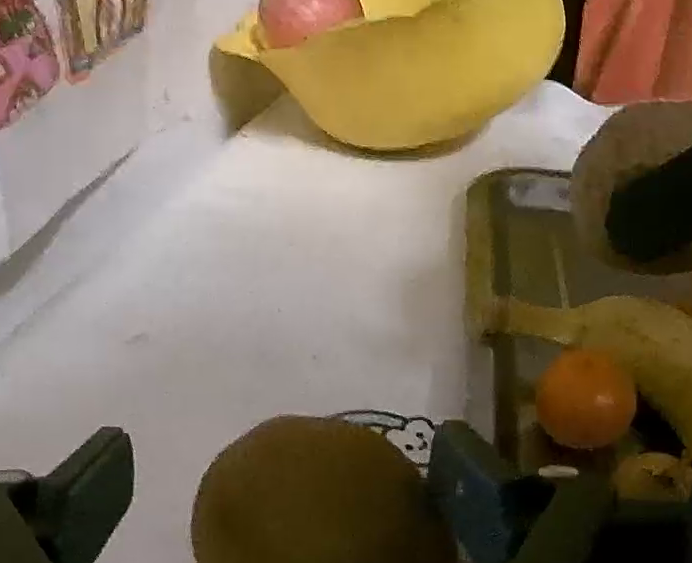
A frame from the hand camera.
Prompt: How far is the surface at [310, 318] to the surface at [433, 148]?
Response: Roughly 197mm.

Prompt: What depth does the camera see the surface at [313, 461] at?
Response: 130mm or so.

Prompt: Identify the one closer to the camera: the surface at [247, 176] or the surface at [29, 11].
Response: It's the surface at [29, 11].

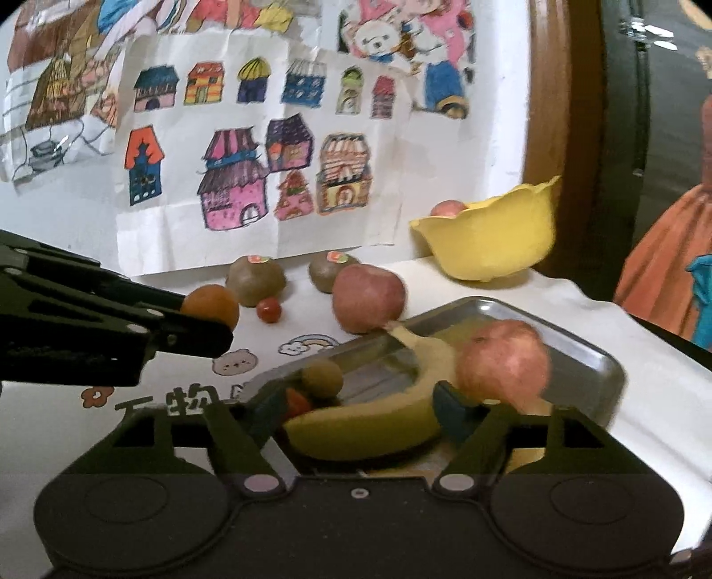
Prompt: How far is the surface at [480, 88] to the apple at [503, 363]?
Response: Roughly 505mm.

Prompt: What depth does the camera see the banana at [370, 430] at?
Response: 176mm or so.

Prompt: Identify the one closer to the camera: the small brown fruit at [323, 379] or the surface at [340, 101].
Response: It's the small brown fruit at [323, 379].

